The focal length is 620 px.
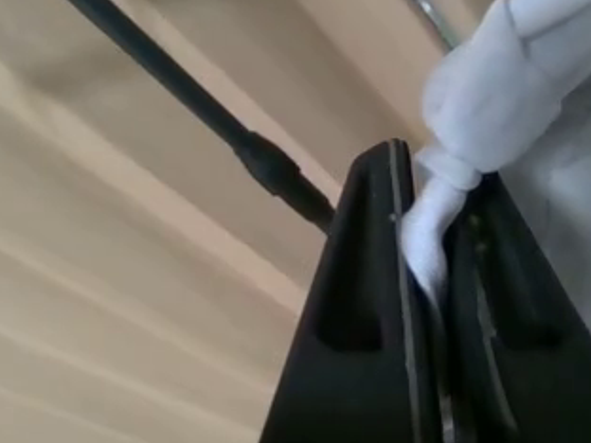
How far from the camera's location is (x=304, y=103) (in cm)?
69.2

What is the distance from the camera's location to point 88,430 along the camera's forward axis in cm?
126.6

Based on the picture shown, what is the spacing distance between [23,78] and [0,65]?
0.077 ft

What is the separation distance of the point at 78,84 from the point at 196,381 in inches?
24.82

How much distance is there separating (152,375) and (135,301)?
215mm

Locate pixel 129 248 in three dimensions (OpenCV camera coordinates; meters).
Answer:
(-0.222, 0.036, 0.881)

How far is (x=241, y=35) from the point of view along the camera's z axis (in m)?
0.64

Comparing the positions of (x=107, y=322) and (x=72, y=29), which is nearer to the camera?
(x=72, y=29)

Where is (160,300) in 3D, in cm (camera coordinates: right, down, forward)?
(-19.7, 11.6, 96.0)

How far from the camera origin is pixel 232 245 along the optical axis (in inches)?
33.80

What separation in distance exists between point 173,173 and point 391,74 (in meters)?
0.29

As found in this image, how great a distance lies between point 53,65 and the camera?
0.65 meters

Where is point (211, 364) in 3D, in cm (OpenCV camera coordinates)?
(-13.8, 24.1, 108.7)

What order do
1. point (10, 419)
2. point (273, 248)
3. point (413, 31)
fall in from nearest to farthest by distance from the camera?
1. point (413, 31)
2. point (273, 248)
3. point (10, 419)

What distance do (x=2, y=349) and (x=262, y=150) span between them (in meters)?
0.75

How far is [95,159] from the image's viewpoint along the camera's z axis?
0.75 m

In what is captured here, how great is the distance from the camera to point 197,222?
824 millimetres

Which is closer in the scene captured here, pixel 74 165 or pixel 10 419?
pixel 74 165

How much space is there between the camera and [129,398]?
3.832 feet

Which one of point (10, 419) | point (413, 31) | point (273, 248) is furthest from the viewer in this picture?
point (10, 419)

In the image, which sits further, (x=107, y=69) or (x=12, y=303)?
(x=12, y=303)

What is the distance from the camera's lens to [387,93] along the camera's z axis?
0.67 meters

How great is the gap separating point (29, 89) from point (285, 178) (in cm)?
34.3
